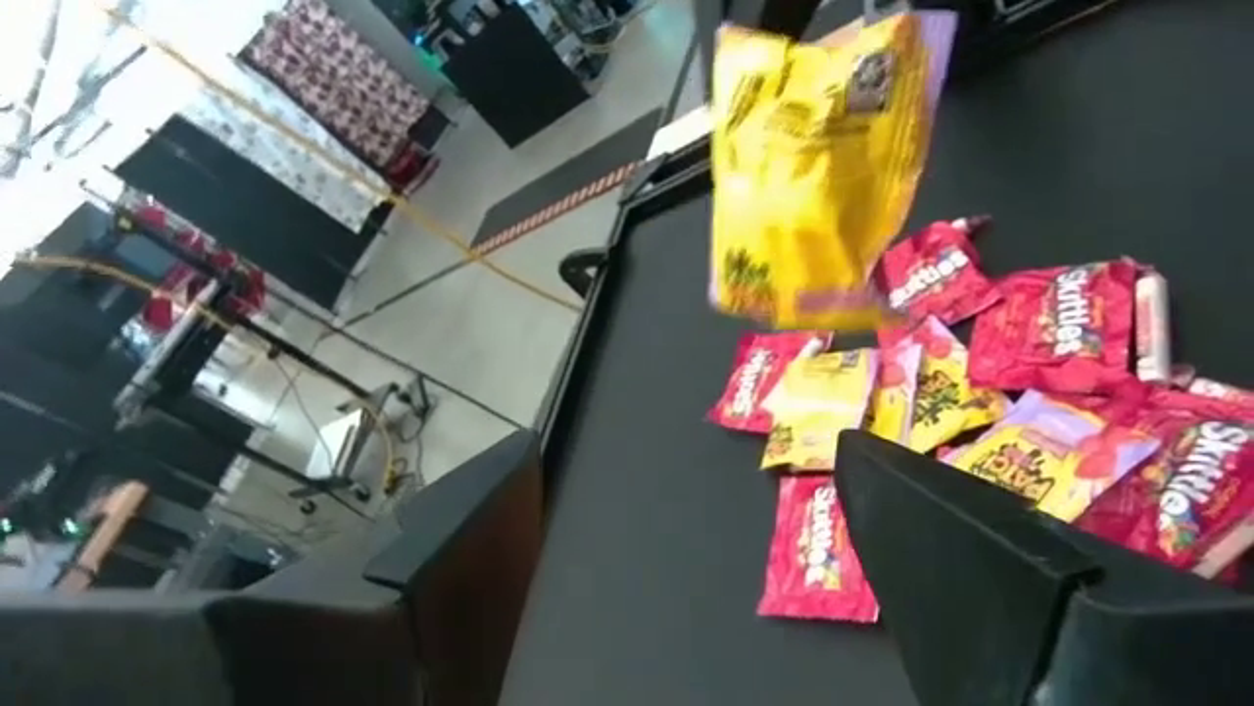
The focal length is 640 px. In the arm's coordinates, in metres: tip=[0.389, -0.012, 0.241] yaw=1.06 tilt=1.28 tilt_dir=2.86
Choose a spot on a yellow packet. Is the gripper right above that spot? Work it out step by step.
Yellow packet: at (823, 167)
Spot straight below the gripper: below the image
Offset right in the image ≈ 0.041 m
Offset up in the image ≈ 0.079 m
Image right, in the arm's axes = (cos(yaw), sin(yaw)) = (cos(1.06), sin(1.06)) = (0.489, 0.872)
Image up, in the arm's axes = (-sin(yaw), cos(yaw)) = (-0.872, 0.489)
Move = offset right * image right + offset up * image up = 0.041 * (0.489, 0.872) + 0.079 * (-0.872, 0.489) = (-0.049, 0.074) m
Goal = tip + move = (0.389, -0.012) + (-0.049, 0.074) = (0.340, 0.062) m
Length of the move = sqrt((-0.049)^2 + 0.074^2) = 0.089 m
Lined up (within 0.02 m)? 0.089 >= 0.02, so no
